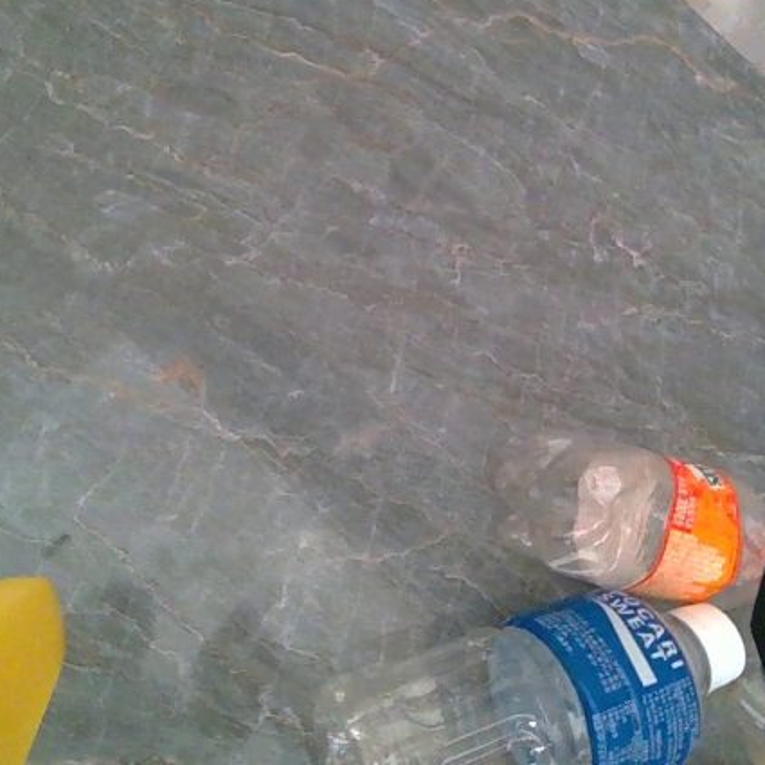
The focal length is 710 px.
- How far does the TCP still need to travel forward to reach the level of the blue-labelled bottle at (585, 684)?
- 8.4 cm.
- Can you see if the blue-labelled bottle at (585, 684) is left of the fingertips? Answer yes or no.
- No.
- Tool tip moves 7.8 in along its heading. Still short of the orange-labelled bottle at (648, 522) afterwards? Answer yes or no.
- No.
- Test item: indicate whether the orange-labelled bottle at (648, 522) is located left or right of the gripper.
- Right.
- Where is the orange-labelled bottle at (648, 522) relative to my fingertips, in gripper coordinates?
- Right: 9.0 cm; down: 10.4 cm; forward: 13.6 cm.
